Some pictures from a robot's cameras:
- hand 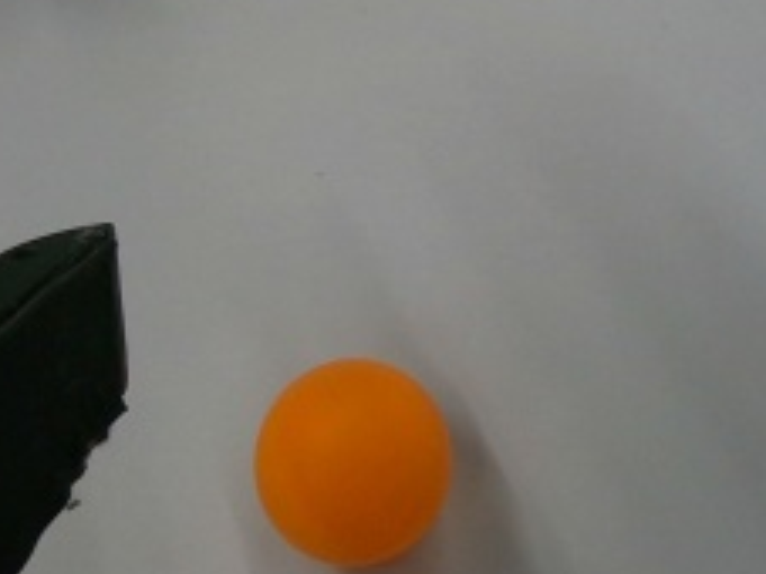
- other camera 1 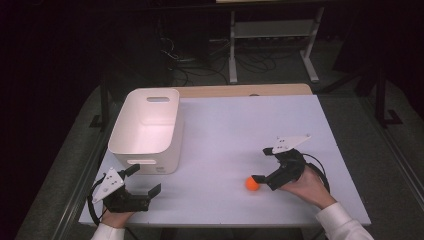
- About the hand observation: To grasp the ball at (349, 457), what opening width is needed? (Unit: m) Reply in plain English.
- Looks like 0.039 meters.
